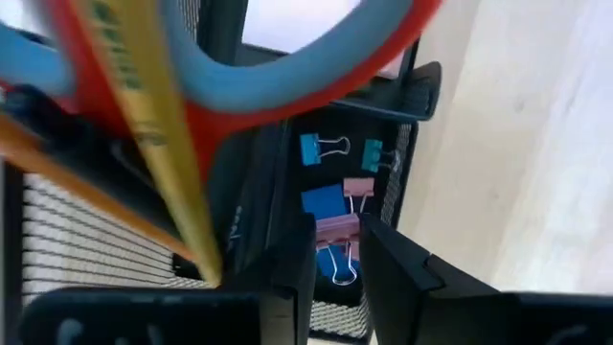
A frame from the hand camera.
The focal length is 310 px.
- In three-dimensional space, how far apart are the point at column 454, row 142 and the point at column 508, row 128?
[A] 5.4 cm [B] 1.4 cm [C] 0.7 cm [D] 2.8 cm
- [D]
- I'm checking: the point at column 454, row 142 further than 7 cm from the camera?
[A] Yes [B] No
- [A]
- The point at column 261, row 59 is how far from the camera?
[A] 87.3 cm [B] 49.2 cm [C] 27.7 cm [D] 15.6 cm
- [D]
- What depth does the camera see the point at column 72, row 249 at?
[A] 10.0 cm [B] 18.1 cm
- [B]
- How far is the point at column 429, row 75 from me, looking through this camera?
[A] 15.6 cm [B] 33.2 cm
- [A]
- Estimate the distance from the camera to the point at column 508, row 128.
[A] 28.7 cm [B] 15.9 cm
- [B]
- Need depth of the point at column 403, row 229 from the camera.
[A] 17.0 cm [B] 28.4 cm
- [A]
